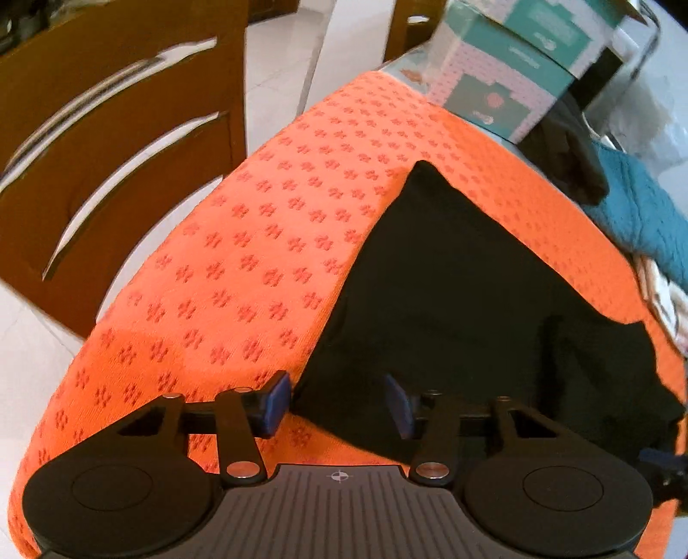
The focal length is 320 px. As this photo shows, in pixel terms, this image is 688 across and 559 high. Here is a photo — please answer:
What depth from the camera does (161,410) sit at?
3.13 inches

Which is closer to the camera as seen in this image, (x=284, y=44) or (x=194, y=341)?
(x=194, y=341)

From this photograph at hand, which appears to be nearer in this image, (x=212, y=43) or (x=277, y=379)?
(x=277, y=379)

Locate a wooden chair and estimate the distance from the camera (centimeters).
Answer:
(107, 150), 25.7 centimeters

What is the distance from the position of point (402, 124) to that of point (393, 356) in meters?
0.256

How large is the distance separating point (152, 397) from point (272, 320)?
0.082 m

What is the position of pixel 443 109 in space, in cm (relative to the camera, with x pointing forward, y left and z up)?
(35.9, -13.3, 25.3)

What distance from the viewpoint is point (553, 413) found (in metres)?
0.191

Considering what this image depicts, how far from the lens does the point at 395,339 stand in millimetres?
187

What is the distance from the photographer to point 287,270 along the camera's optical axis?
0.198 metres

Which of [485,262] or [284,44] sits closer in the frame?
[485,262]

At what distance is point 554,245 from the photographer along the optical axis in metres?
0.304

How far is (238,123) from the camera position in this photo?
40.6 cm

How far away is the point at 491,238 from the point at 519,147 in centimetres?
25.6

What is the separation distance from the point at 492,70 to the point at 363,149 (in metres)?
0.224

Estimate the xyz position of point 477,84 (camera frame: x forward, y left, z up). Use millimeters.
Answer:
(315, -172, 273)

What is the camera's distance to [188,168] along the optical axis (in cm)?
39.3

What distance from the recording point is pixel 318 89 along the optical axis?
1081mm
